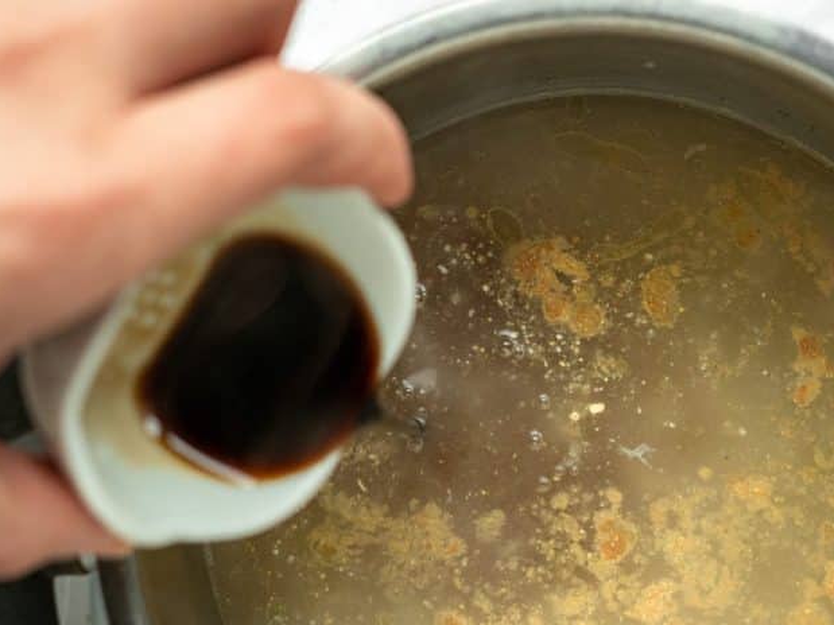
I'd like the real length of the white ceramic bowl, please. Use millimeters. Answer: about 63 millimeters
